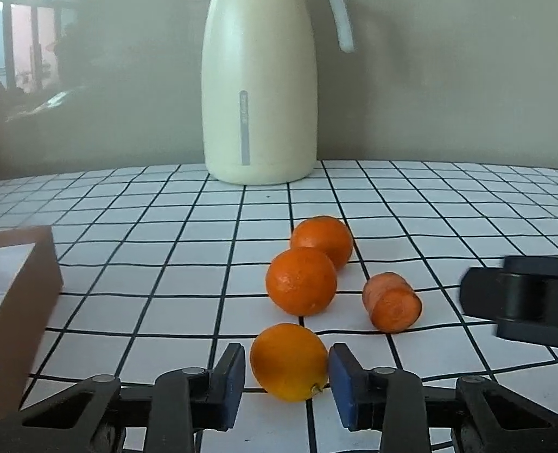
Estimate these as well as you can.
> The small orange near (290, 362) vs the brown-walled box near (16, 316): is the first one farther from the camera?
no
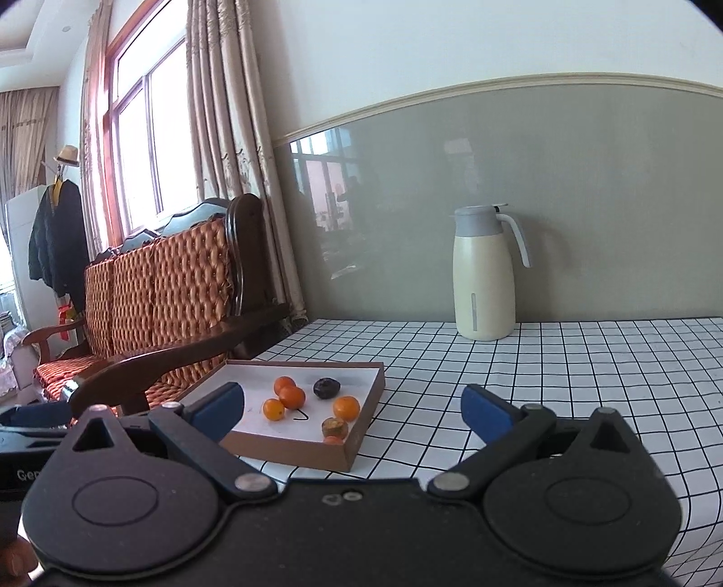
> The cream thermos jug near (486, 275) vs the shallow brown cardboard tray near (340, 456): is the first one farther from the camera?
yes
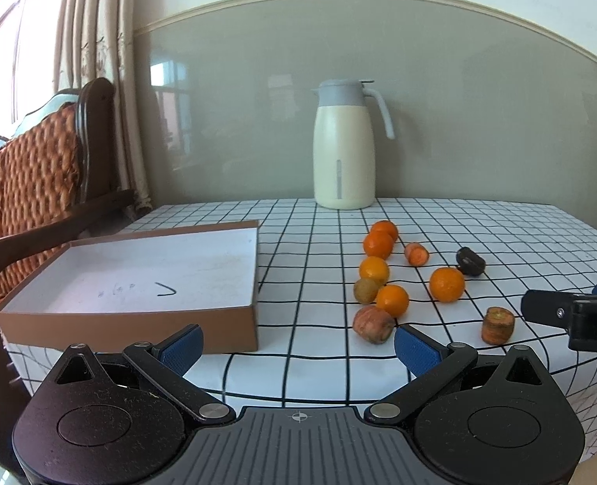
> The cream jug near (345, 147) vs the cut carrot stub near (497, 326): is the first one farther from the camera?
yes
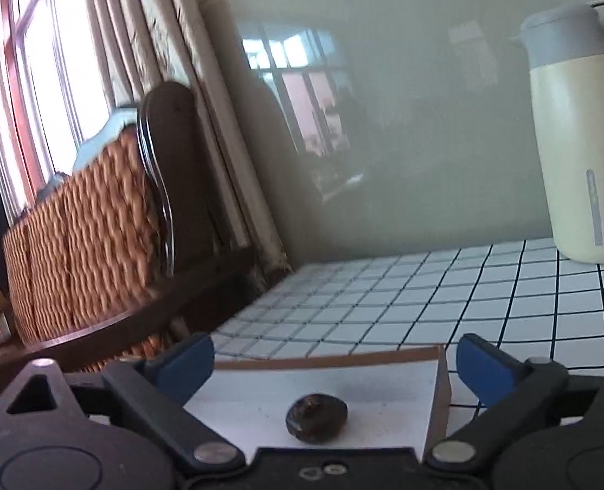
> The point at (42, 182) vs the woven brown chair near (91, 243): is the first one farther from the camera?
yes
